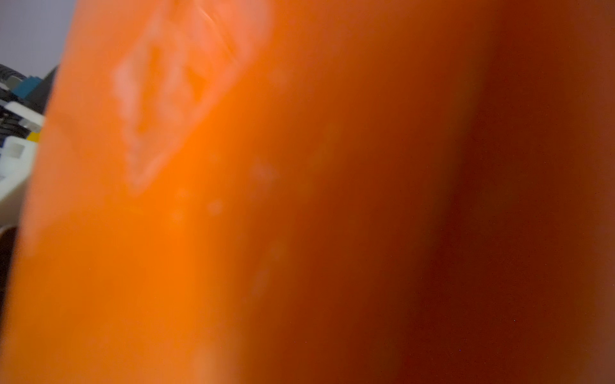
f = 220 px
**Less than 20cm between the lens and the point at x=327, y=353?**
Yes.

